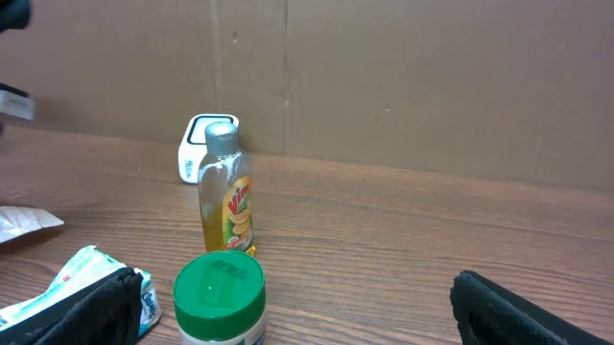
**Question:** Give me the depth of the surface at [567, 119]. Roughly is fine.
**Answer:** It's 52cm away.

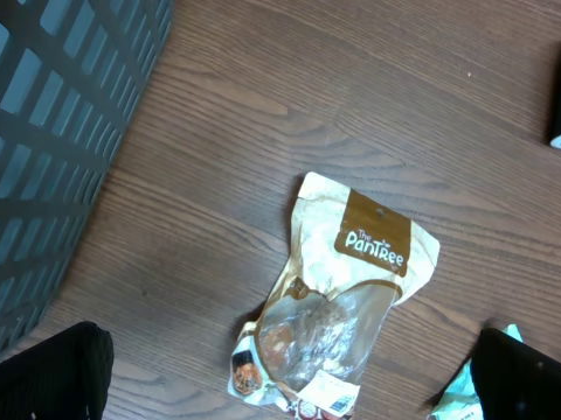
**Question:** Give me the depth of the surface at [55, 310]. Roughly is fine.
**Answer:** It's 35cm away.

